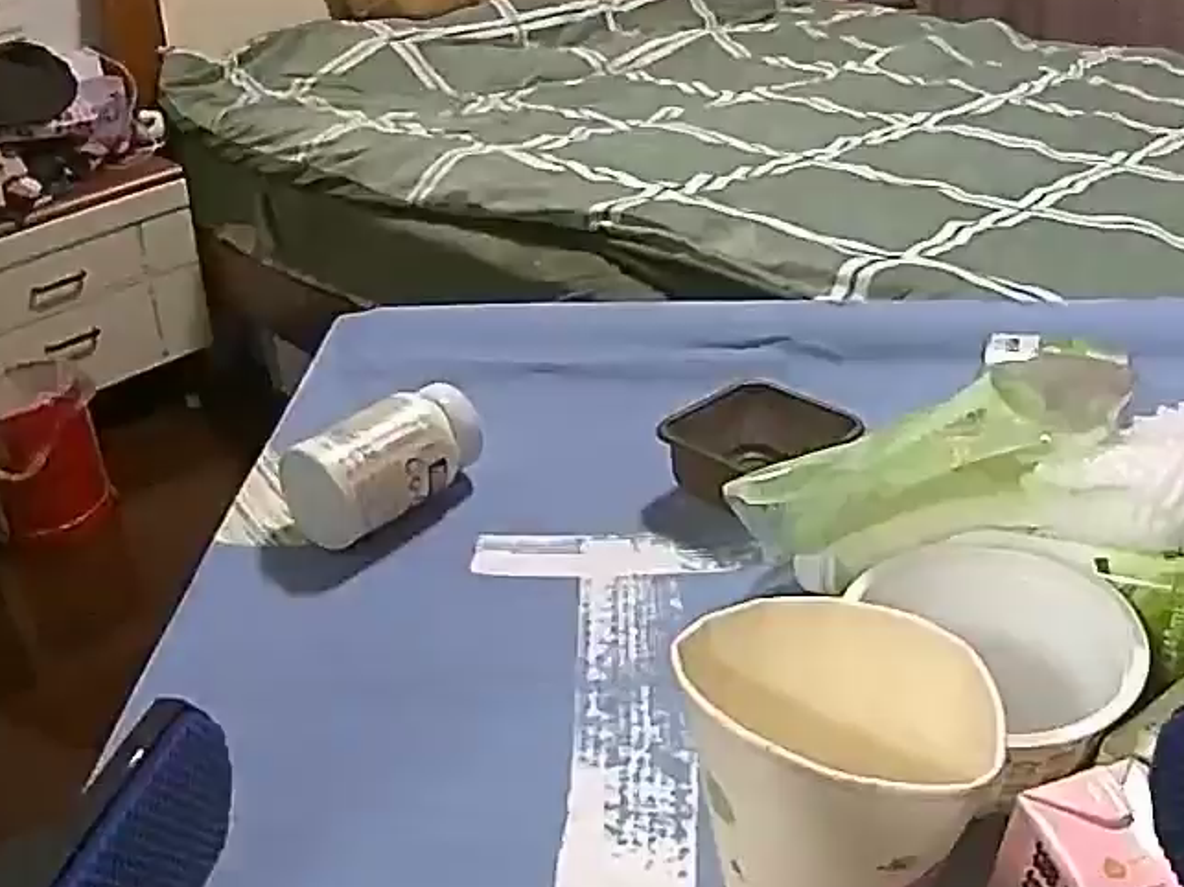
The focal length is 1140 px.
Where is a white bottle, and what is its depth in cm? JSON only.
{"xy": [380, 462], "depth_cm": 44.3}
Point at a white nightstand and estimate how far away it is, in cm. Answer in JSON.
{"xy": [50, 295], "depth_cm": 177.8}
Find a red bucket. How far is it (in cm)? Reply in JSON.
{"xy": [32, 451], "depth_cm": 165.0}
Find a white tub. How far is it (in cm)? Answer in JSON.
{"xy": [1024, 654], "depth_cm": 35.4}
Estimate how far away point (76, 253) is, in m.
1.791
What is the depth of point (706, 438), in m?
0.487
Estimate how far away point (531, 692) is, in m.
0.376
